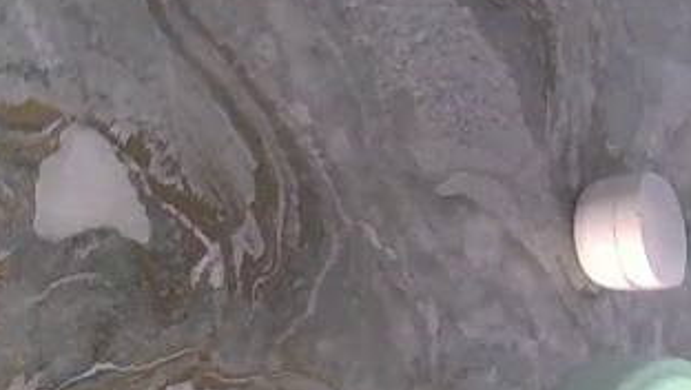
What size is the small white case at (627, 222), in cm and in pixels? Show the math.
Real size ≈ 4.0 cm
Opposite edges: (624, 175), (633, 290)
Size in the image = √((633 − 624)² + (290 − 175)²) = 115 px
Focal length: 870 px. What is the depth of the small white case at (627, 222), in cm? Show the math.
Distance from the camera = focal length × real size / size in the image = 870 × 4.0 / 115 = 30.3 cm
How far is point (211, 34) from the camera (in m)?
0.158
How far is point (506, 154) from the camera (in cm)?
26.1
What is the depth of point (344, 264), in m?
0.188
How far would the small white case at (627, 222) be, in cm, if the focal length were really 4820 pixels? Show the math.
Distance from the camera = focal length × real size / size in the image = 4820 × 4.0 / 115 = 167.7 cm
